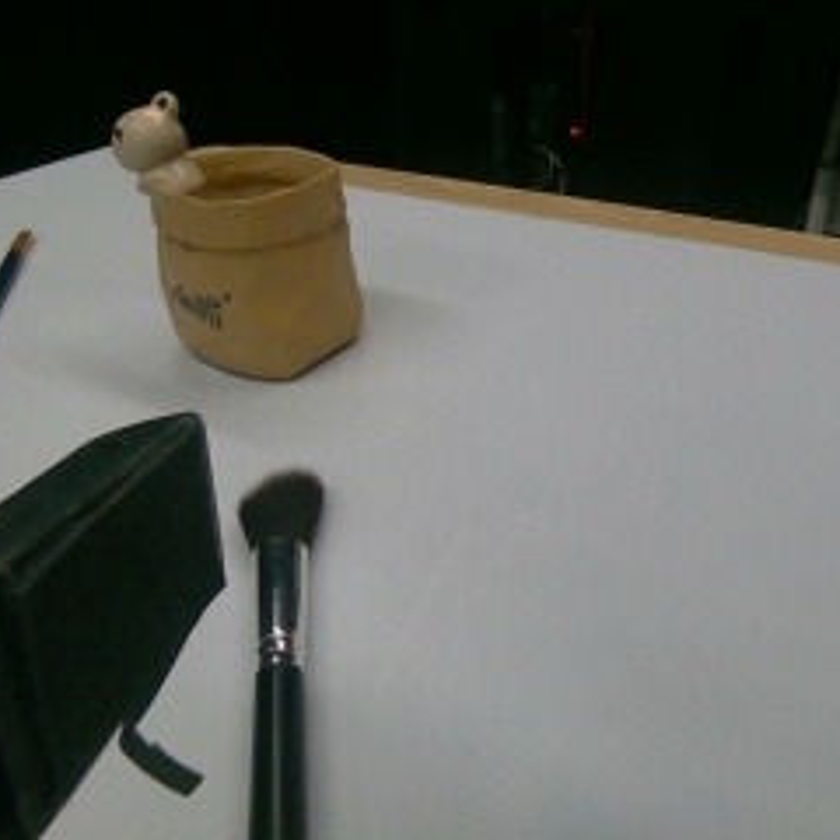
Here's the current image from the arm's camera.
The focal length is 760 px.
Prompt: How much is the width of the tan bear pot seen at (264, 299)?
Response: approx. 7 cm

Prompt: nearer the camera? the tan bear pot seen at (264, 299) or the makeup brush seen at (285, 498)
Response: the makeup brush

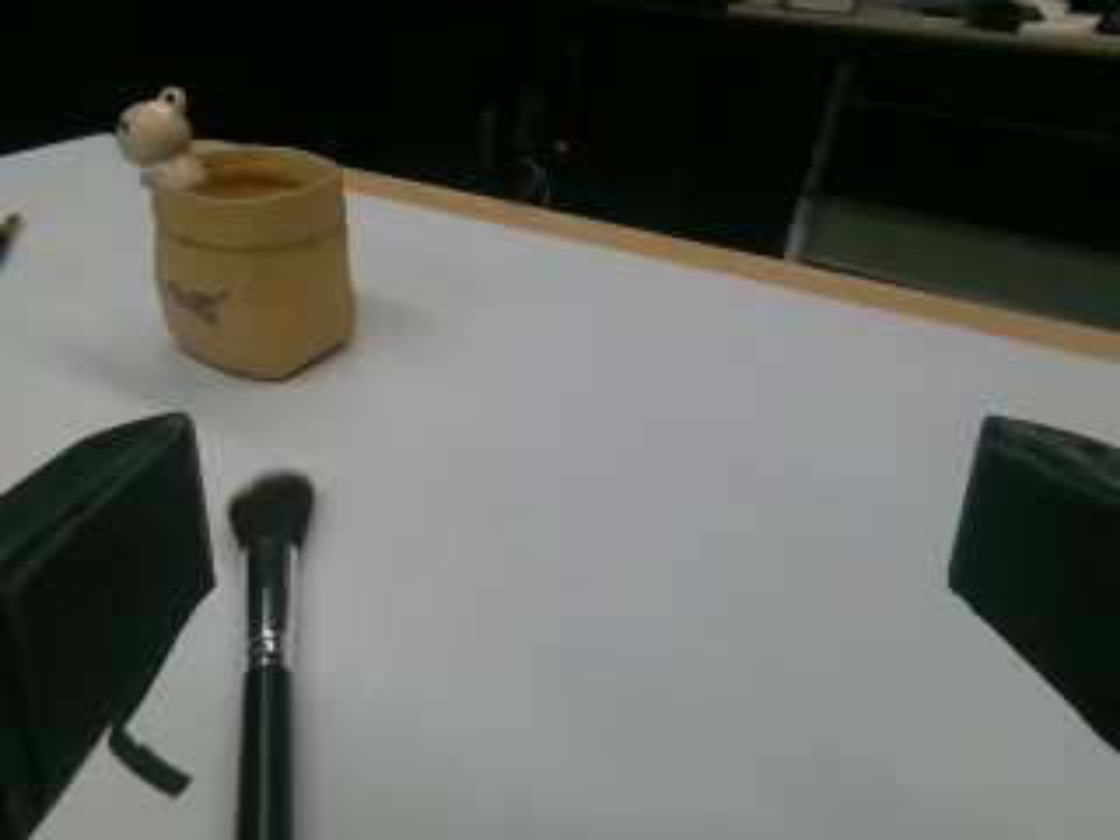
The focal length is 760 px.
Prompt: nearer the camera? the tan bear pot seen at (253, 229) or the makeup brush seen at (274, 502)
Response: the makeup brush

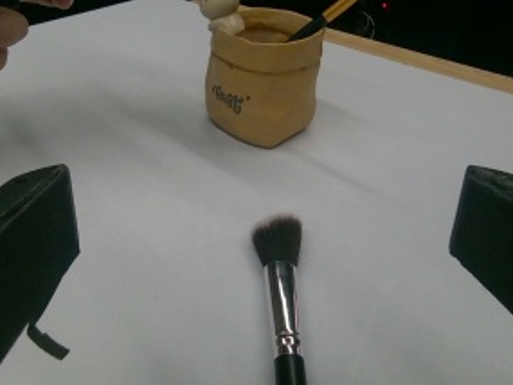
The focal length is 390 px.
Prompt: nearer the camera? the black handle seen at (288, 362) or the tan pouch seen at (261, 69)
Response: the black handle

